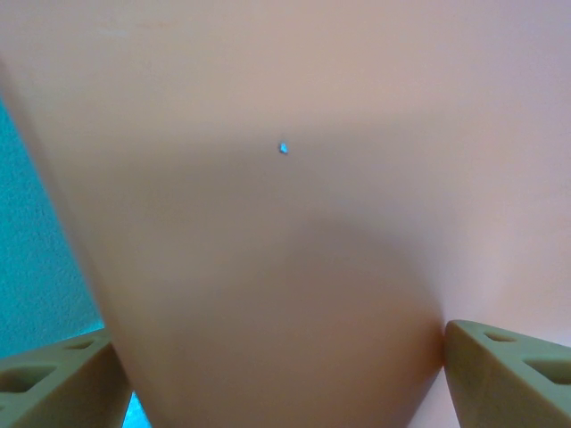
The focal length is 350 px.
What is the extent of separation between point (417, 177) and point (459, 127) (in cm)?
2.2

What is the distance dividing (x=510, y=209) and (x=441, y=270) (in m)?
0.04

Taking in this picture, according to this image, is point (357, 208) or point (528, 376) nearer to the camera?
point (528, 376)

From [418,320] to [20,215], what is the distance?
112 millimetres

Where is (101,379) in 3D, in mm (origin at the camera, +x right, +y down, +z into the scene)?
(-41, 38, 78)

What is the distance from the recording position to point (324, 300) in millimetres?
84

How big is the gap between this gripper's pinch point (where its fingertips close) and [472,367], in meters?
0.04

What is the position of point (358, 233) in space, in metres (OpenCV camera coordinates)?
(0.018, 0.005, 0.084)

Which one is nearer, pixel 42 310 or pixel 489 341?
pixel 489 341

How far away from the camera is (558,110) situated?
4.31 inches

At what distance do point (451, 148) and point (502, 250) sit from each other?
37 millimetres

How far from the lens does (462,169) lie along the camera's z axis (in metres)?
0.10

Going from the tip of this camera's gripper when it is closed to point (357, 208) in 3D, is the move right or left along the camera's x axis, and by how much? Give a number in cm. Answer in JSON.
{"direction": "right", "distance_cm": 1.7}

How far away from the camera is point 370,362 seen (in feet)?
0.29

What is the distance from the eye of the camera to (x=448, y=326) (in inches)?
3.52

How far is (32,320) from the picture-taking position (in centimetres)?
9.7

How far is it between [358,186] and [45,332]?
9.7 centimetres

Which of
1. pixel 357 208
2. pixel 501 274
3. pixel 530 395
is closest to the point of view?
pixel 530 395

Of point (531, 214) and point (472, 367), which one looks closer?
point (472, 367)

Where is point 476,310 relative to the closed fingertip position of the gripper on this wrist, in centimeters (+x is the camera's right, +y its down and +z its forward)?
(5.7, -0.5, 0.8)

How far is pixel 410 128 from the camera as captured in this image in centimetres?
9.1

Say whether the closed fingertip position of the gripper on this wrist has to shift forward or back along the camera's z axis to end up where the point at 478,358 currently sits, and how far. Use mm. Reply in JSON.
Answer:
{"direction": "back", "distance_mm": 17}

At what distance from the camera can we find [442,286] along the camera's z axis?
0.10 metres

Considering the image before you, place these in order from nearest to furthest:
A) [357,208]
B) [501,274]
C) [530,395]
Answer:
[530,395], [357,208], [501,274]

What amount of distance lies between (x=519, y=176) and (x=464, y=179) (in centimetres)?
2.4

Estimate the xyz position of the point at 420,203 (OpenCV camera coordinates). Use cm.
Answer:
(3.7, -0.2, 9.2)

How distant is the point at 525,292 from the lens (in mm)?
111
